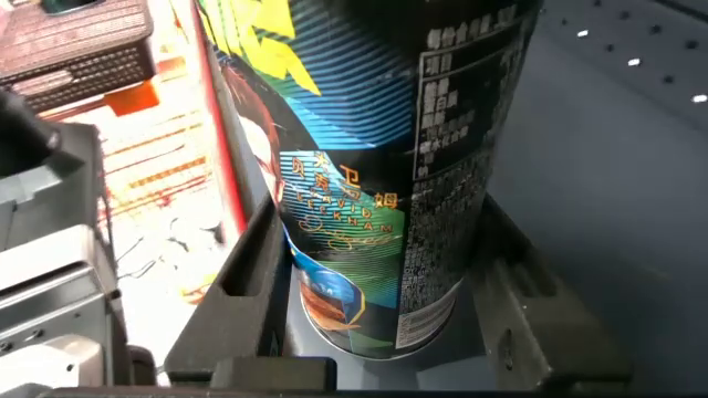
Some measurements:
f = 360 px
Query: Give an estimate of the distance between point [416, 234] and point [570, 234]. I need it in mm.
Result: Roughly 159 mm.
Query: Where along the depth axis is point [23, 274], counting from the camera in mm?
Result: Around 357 mm.
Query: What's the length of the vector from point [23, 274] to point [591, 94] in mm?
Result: Best guess: 534 mm.
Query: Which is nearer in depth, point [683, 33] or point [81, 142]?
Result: Going with point [683, 33].
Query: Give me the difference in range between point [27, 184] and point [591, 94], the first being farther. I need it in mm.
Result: I'd say 158 mm.
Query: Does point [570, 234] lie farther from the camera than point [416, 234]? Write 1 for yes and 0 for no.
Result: 1
